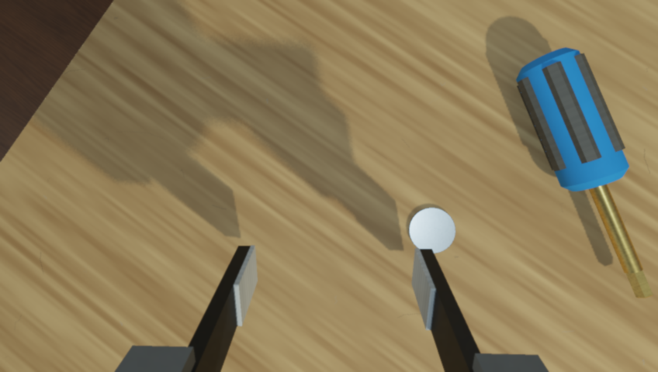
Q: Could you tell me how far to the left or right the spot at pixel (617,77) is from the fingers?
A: 11.9 cm right or so.
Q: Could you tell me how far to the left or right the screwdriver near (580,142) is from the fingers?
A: 8.9 cm right or so.
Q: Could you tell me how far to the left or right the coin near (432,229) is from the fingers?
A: 4.2 cm right or so.
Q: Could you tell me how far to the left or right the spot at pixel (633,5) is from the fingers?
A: 12.7 cm right or so.
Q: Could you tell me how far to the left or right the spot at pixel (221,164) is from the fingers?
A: 5.2 cm left or so.
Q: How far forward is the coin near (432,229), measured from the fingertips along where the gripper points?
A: 1.7 cm forward.
